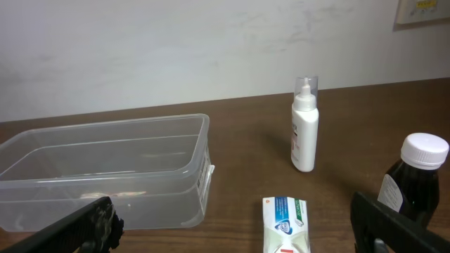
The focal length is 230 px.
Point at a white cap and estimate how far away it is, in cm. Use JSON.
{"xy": [425, 147], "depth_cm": 19.2}
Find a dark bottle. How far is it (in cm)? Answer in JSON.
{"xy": [410, 187], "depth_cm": 21.0}
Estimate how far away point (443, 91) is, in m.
0.503
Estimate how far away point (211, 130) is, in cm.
49.2
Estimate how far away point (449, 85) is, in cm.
52.3
